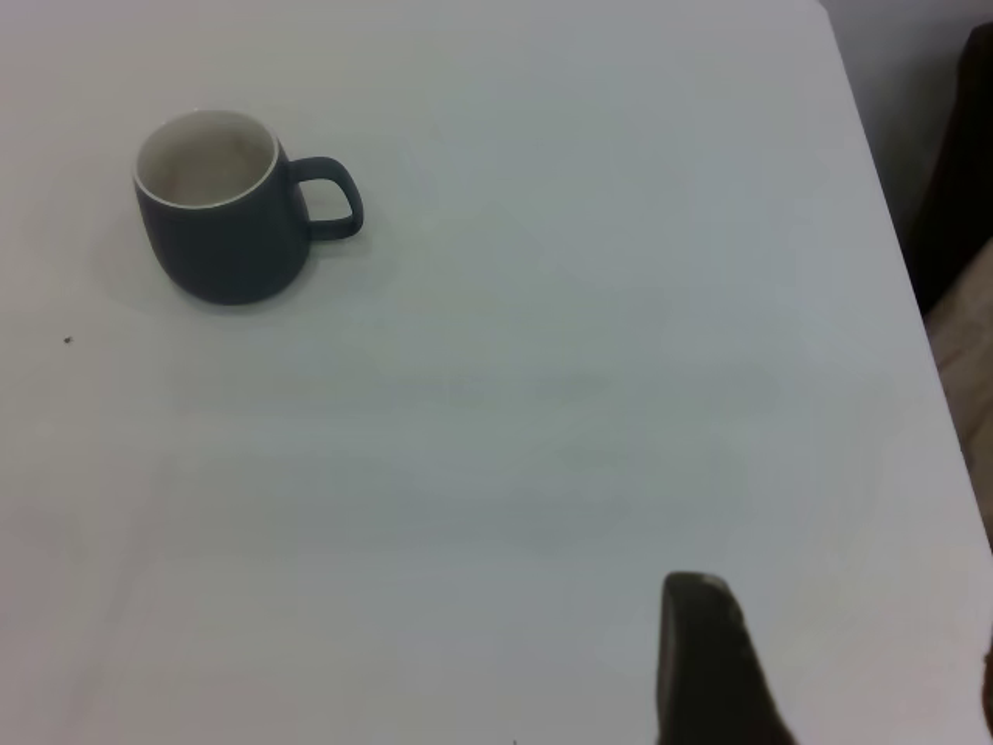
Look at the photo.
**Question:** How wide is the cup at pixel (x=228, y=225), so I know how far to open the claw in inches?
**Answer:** 3.9

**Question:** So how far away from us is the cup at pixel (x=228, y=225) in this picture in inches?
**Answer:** 20.5

